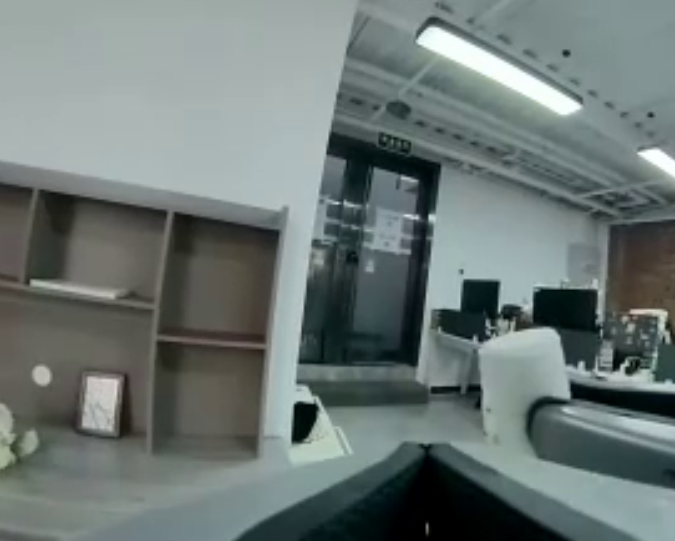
Operator: Tell me if point 658,263 is nearer to the camera than 2.3 meters. (yes/no)
Robot: no
Operator: Which is more close to camera, point 397,220 or point 105,180?
Robot: point 105,180
Operator: Please report the distance between the lens and point 354,103. In m, please.
Robot: 3.49 meters
Operator: Check whether point 377,120 lies at a greater depth than point 621,63. (yes/no)
Robot: yes
Operator: Report the depth value at point 653,180. In m, please.
Robot: 3.44 meters
Operator: I'd like to know the distance between point 621,63 and point 653,180. In m, please.
Robot: 2.43 meters
